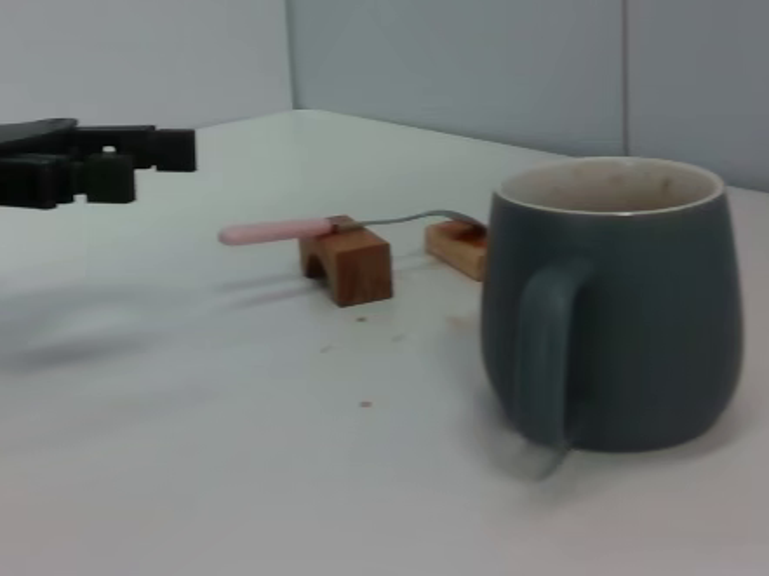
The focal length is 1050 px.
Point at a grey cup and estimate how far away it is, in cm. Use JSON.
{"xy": [611, 293], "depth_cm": 35.2}
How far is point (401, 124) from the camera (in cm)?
94.6
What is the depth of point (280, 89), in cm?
106.3
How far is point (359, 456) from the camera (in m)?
0.382
